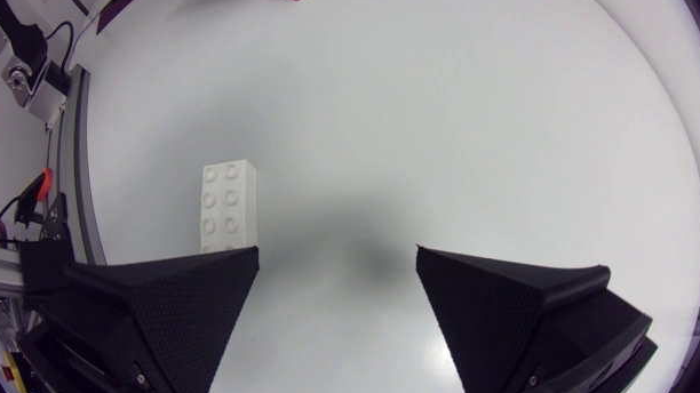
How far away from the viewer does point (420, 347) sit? 13.3cm
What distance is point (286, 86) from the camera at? 18.0cm
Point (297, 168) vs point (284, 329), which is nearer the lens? point (284, 329)
